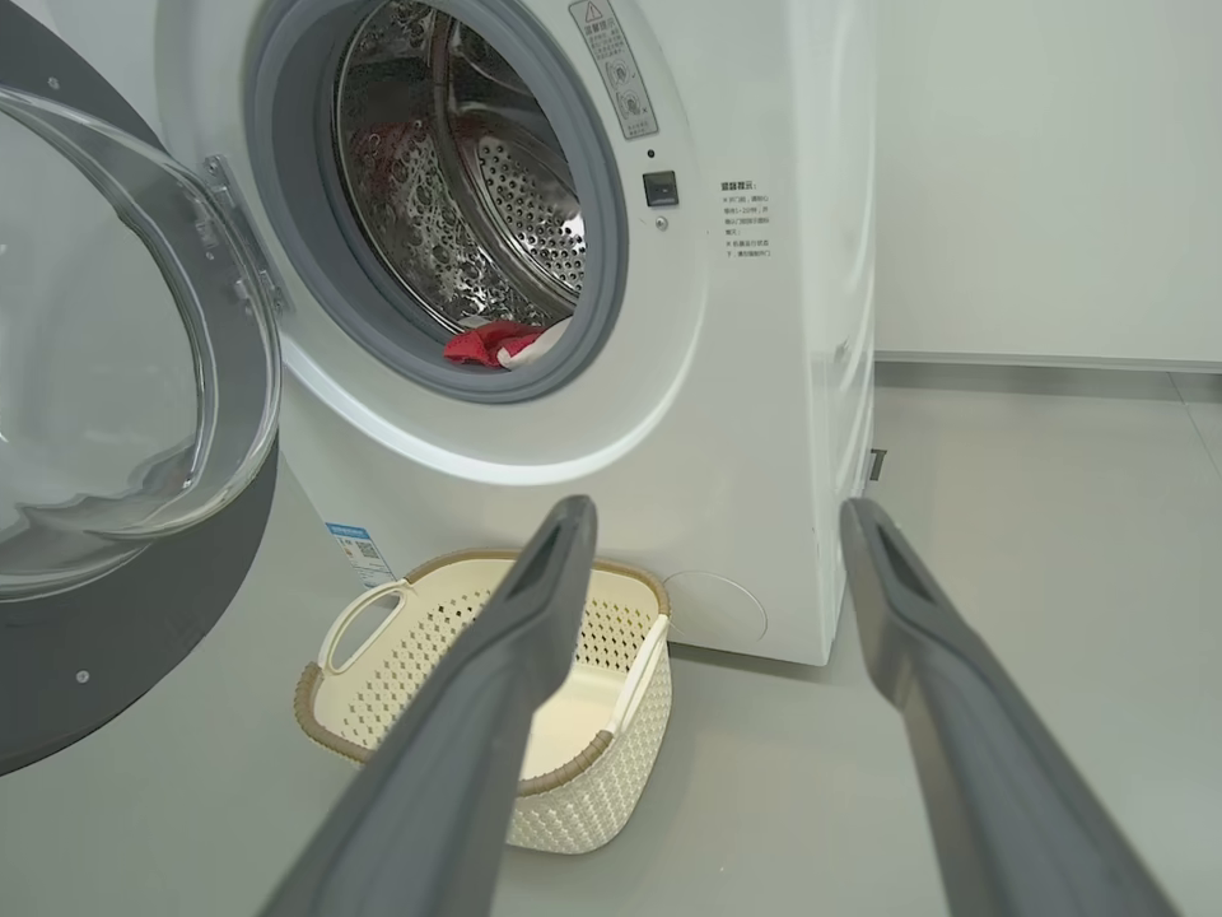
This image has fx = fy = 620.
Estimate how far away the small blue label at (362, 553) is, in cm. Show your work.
Actual size: about 8.3 cm
Endpoints: (343, 524), (382, 582)
Apparent size = sqrt((382 - 343)^2 + (582 - 524)^2) = 70 px
Distance = focal length * actual size / apparent size = 620 * 8.3 / 70 = 73.5 cm
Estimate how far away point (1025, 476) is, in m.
0.813
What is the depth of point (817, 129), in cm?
37.7
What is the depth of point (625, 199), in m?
0.414
